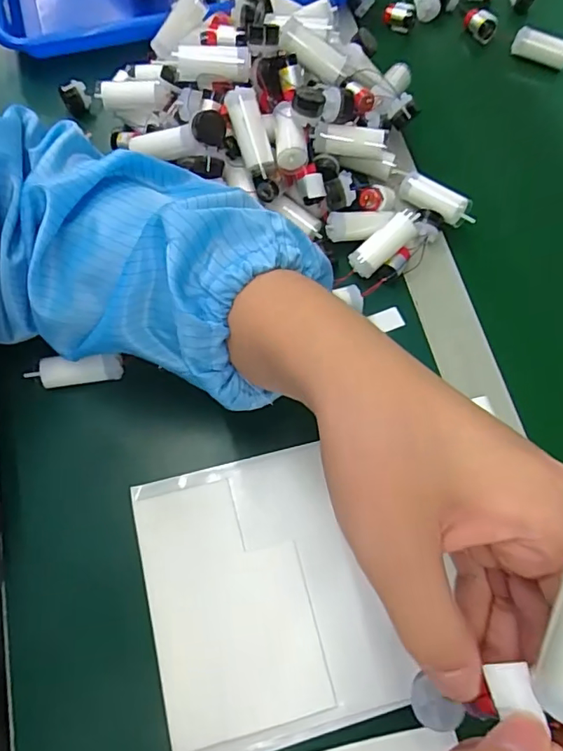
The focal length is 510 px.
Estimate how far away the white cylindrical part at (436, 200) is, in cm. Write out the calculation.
Endpoints: (400, 182), (474, 220)
True size ≈ 6.1 cm
Apparent size = √((474 - 400)² + (220 - 182)²) = 83 px
Depth = focal length × true size / apparent size = 510 × 6.1 / 83 = 37.5 cm
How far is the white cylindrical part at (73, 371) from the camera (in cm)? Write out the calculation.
Endpoints: (23, 376), (123, 363)
True size ≈ 6.5 cm
Apparent size = √((123 - 23)² + (376 - 363)²) = 101 px
Depth = focal length × true size / apparent size = 510 × 6.5 / 101 = 32.8 cm
